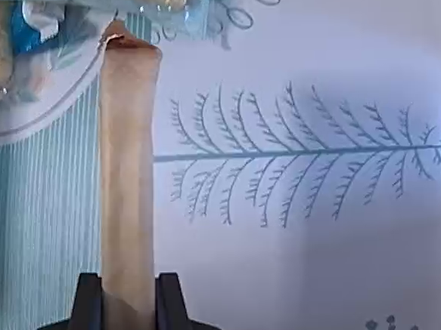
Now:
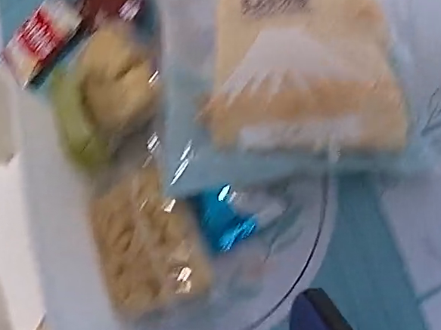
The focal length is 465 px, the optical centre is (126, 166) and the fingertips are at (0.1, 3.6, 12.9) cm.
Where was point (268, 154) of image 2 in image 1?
out of view
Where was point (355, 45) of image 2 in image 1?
out of view
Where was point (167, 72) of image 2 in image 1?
out of view
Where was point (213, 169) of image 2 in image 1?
out of view
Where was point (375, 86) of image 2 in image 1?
out of view
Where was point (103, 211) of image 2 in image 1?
out of view
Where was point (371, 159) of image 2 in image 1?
[147, 7]
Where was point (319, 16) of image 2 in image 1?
out of view
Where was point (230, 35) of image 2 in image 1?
out of view
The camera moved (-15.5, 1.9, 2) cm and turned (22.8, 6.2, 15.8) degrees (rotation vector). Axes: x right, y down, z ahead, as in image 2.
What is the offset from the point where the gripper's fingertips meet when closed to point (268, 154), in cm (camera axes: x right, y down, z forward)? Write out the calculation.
Match in image 1: out of view, so can't triangulate
Estimated depth ≈ 22.6 cm
Right of the camera ≈ 7.1 cm
Down from the camera ≈ -0.6 cm
From the fingertips = (right, down, depth) - fingertips = (7.1, -0.6, 22.6) - (0.1, 3.6, 12.9) = (7.0, -4.2, 9.7) cm
Between the fingers? no
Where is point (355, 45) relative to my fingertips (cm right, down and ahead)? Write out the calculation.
Match in image 1: out of view, so can't triangulate
Estimated depth ≈ 22.4 cm
Right of the camera ≈ 12.4 cm
Down from the camera ≈ -6.6 cm
From the fingertips = (right, down, depth) - fingertips = (12.4, -6.6, 22.4) - (0.1, 3.6, 12.9) = (12.3, -10.2, 9.5) cm
Between the fingers? no
